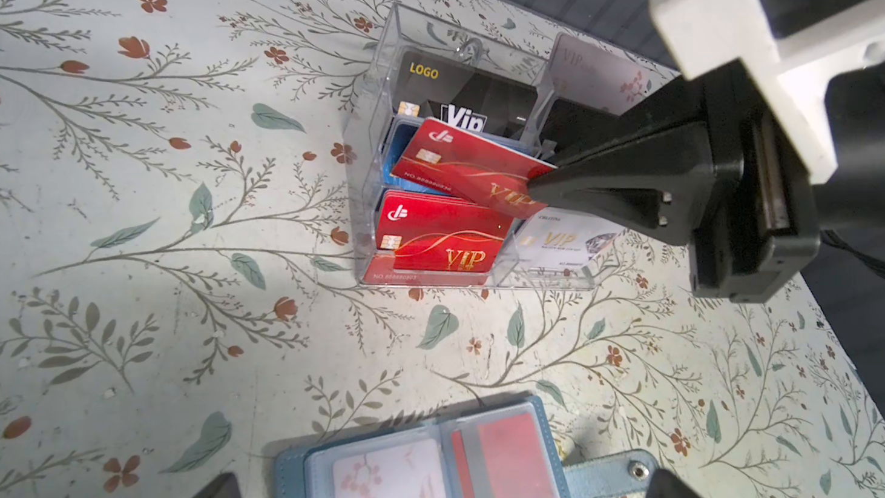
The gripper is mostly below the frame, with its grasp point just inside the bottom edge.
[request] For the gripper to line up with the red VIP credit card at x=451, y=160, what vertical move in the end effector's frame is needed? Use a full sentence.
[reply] In the gripper frame, the vertical correction needed to align with the red VIP credit card at x=451, y=160 is 3.9 cm up.
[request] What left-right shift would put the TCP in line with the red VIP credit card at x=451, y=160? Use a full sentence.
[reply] For the fingers to line up with the red VIP credit card at x=451, y=160, the hand should shift 0.7 cm to the right.
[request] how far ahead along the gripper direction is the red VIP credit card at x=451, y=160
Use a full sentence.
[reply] In the gripper's forward direction, the gap from the tips to the red VIP credit card at x=451, y=160 measures 14.0 cm.
